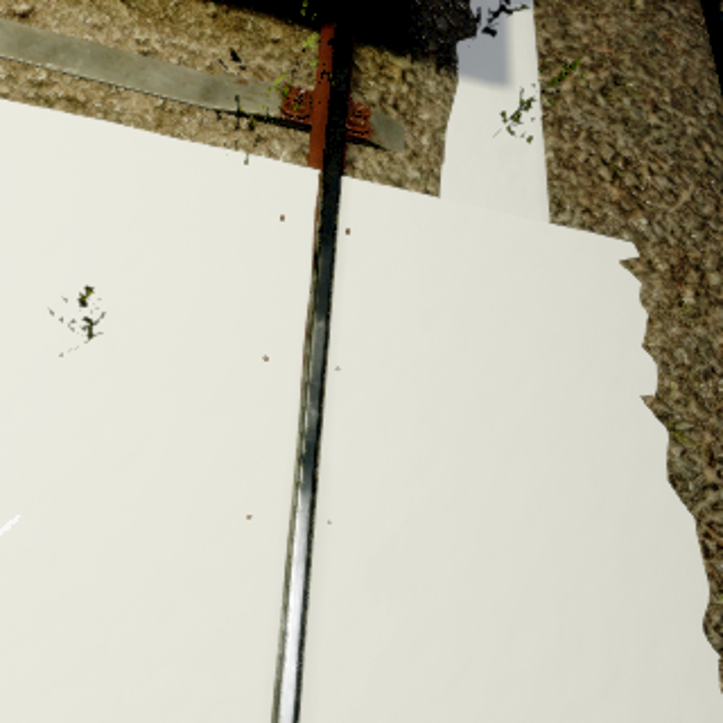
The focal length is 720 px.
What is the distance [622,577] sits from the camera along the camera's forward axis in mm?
3073

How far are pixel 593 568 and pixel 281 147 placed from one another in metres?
2.33

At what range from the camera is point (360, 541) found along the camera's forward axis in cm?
280

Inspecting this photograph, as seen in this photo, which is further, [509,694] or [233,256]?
[233,256]

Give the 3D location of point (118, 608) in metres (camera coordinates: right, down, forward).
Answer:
(-0.80, 0.80, 2.49)

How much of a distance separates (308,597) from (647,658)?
4.71 ft

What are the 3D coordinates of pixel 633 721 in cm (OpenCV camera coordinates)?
(104, 135, 288)

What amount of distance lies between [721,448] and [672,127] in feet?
6.17

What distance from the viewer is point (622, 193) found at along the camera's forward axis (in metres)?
3.82

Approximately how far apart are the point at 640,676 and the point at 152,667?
6.10ft

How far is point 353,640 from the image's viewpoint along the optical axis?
2.68 metres

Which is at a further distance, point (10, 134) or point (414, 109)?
point (414, 109)

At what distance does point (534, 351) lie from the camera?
10.8ft

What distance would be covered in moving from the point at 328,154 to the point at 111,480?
1.62 metres

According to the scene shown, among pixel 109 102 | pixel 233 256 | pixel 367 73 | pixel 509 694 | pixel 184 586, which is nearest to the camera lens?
pixel 184 586

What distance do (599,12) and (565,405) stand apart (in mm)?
2665

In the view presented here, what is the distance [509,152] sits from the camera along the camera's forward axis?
3.88m

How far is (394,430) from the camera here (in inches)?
118

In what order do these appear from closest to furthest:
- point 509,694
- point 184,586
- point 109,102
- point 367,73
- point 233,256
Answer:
point 184,586 → point 509,694 → point 233,256 → point 109,102 → point 367,73

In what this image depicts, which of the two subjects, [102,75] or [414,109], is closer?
[102,75]

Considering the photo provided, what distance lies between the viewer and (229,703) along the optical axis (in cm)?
250

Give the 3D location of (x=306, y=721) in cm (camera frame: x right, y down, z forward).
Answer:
(-18, 119, 256)

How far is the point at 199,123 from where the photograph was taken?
333 centimetres
